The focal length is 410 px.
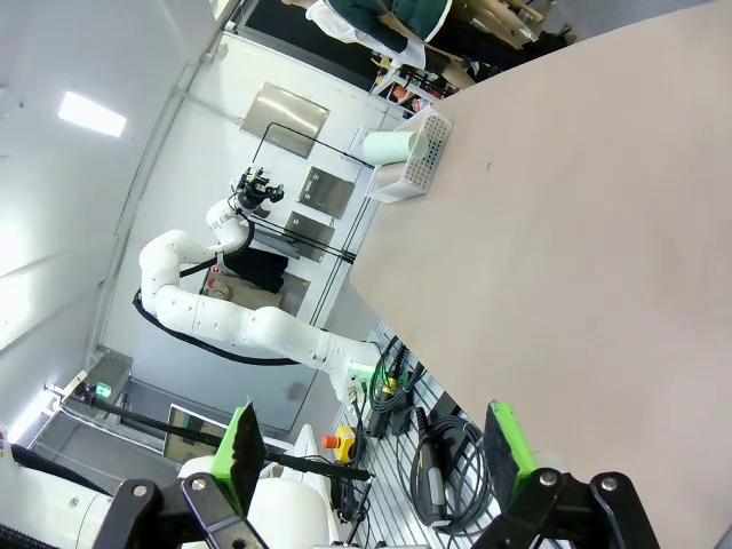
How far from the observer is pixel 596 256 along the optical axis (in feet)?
1.321

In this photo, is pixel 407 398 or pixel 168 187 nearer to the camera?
pixel 407 398

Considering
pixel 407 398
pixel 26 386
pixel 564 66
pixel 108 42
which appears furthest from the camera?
pixel 26 386

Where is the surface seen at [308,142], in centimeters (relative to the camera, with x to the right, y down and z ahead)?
(-60.7, -150.4, 407.4)

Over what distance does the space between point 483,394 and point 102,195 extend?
3.645 metres

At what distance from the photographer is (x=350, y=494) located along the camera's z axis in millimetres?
988

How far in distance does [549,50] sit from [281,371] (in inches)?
155.26

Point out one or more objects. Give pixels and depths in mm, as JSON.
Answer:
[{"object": "mint cup", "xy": [389, 145], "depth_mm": 968}, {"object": "basket", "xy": [432, 145], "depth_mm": 924}]

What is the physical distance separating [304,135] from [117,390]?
11.264 ft

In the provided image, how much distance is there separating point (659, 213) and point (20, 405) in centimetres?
396.1

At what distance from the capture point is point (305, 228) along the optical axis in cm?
426.0

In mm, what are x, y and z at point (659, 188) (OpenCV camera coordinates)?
(296, -102, 339)

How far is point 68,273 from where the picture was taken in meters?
2.845

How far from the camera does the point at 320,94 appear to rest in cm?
400.3

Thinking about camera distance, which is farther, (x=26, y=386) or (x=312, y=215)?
(x=312, y=215)

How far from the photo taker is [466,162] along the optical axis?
0.793m

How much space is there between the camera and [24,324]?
2325mm

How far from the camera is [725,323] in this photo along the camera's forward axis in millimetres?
237
